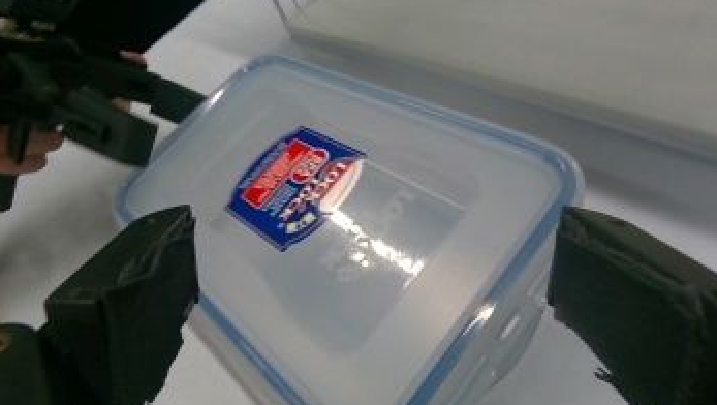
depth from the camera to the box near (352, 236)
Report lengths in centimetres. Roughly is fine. 16 cm, roughly.
